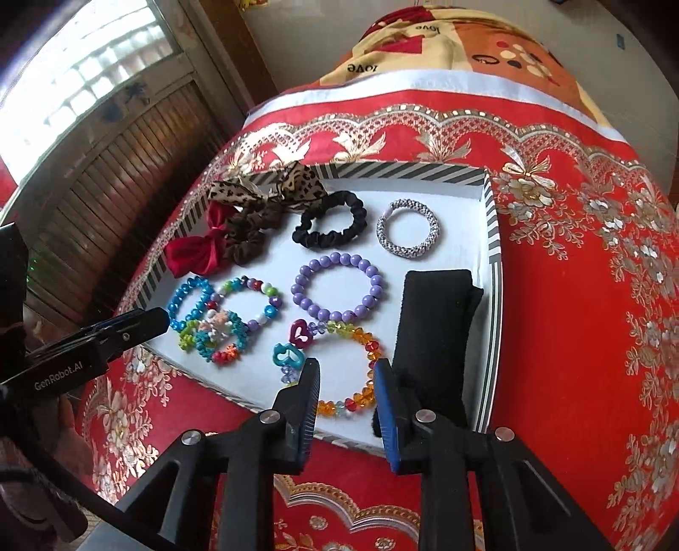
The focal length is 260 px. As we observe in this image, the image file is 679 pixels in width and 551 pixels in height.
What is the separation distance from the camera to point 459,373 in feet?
0.413

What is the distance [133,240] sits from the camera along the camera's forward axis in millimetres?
413

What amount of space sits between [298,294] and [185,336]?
11.9cm

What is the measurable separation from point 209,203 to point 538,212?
1.261 feet

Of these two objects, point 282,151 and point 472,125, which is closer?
point 472,125

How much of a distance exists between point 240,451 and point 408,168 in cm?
24.1

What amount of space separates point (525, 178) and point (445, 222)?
0.133 m

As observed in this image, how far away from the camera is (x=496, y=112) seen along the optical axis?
0.232 meters

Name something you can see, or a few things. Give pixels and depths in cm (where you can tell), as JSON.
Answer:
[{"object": "amber bead bracelet", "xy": [361, 373]}, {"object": "black pouch", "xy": [433, 335], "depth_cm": 13.6}]

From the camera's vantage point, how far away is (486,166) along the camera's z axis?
236mm

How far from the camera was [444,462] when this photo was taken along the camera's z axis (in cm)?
5.7

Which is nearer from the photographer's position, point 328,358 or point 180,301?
point 328,358

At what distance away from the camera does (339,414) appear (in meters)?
0.155

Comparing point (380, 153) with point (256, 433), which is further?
point (380, 153)

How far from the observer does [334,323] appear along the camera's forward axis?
0.180 metres

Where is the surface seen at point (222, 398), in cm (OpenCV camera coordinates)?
(-9.6, 7.9, 18.5)

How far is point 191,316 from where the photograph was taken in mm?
226

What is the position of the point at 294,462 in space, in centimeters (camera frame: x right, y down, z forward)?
(-1.4, 4.7, 6.4)
